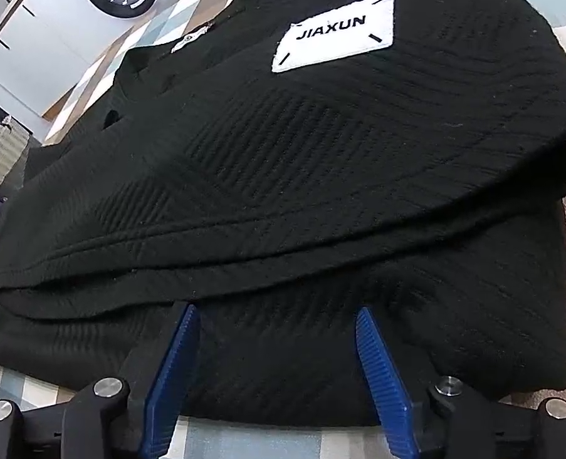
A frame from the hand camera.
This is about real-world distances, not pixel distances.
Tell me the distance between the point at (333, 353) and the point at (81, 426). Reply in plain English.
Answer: Estimated: 8.0 centimetres.
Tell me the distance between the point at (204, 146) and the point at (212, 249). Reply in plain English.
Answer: Estimated: 4.4 centimetres.
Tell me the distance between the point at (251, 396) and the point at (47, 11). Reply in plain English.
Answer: Estimated: 267.4 centimetres.
